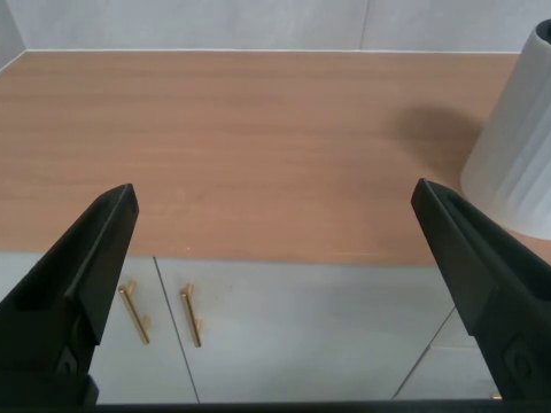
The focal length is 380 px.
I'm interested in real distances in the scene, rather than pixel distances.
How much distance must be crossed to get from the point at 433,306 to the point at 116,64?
0.79 meters

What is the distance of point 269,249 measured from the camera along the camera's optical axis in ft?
1.43

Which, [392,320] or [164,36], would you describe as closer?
[392,320]

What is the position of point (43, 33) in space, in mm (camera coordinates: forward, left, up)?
(844, 552, 410)

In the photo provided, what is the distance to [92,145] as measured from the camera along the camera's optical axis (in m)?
0.58

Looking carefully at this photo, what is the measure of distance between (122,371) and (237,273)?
1.491 ft

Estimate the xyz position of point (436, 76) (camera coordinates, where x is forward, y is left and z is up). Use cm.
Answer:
(79.3, -32.9, 26.8)

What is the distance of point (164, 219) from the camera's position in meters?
0.46

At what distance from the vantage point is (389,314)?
0.54 m

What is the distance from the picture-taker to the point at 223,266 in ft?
1.44

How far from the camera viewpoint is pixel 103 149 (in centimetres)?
57.1

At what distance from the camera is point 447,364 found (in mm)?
670

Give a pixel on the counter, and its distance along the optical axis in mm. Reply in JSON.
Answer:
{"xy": [226, 137], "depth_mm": 603}

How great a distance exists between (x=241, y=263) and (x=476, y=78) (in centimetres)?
66.2

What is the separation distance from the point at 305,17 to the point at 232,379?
2.583 feet

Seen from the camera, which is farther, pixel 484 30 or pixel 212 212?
pixel 484 30

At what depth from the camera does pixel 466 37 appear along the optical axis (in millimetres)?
865

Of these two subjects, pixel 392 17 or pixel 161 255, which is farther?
pixel 392 17
